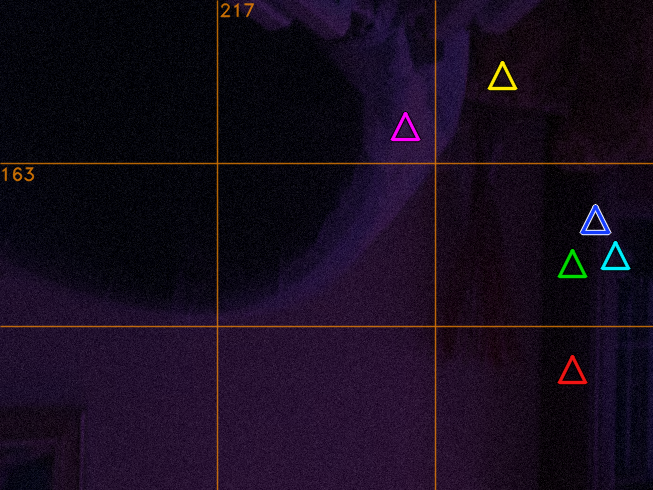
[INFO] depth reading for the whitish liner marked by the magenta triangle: 0.6 ft
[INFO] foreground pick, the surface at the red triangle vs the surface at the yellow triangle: the surface at the yellow triangle
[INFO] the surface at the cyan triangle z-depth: 7.0 ft
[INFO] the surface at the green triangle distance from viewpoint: 7.5 ft
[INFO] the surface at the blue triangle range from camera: 7.0 ft
